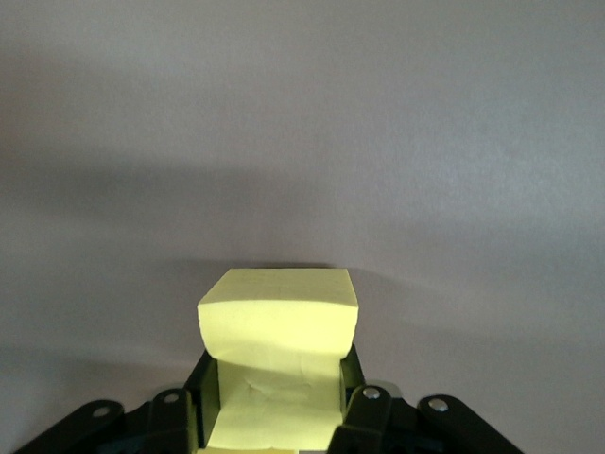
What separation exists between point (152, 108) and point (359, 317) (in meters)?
0.167

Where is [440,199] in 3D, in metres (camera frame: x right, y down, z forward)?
(0.076, -0.016, 0.203)

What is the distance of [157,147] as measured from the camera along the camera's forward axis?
0.206 meters

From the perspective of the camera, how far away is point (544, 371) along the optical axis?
0.700ft

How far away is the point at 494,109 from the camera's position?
19.6 cm

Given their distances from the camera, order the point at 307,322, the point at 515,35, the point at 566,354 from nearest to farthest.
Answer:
the point at 307,322
the point at 515,35
the point at 566,354

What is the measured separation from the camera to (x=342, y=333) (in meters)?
0.134

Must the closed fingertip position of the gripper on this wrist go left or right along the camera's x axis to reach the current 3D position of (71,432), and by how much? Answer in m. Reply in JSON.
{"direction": "left", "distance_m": 0.052}

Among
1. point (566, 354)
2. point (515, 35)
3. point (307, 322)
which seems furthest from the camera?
point (566, 354)

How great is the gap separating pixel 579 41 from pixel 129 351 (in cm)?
30.5

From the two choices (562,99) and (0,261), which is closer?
(562,99)

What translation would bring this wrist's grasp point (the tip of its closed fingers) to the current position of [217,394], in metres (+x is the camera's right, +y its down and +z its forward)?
(-0.023, 0.005, -0.021)

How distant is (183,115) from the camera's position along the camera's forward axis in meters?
0.203

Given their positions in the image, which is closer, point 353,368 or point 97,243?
point 353,368

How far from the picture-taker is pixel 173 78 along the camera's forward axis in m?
0.201

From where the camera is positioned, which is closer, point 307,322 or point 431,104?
point 307,322

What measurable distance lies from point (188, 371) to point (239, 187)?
11.5 centimetres

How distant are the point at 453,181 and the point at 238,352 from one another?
14.5cm

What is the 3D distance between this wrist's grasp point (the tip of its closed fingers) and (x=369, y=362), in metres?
0.075

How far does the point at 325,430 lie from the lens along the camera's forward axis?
139 mm

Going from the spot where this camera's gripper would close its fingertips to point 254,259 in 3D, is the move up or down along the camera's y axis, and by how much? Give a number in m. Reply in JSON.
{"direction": "up", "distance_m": 0.042}

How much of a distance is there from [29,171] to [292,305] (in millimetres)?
184

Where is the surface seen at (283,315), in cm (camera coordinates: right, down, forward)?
(-0.8, 3.2, 13.3)

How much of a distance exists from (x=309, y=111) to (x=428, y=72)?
0.067 meters

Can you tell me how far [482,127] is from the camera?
197 mm

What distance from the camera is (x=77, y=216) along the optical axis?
21.3 centimetres

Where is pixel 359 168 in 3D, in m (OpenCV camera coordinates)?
(0.030, -0.033, 0.203)
